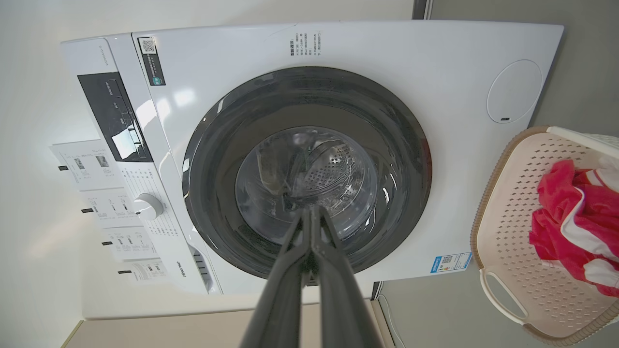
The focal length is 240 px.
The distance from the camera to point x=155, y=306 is 111 centimetres.
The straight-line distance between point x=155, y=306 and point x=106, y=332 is 26 centimetres.
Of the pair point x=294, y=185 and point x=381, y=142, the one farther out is point x=294, y=185.
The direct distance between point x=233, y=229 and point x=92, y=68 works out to 37 centimetres.
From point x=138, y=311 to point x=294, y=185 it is 117 centimetres.
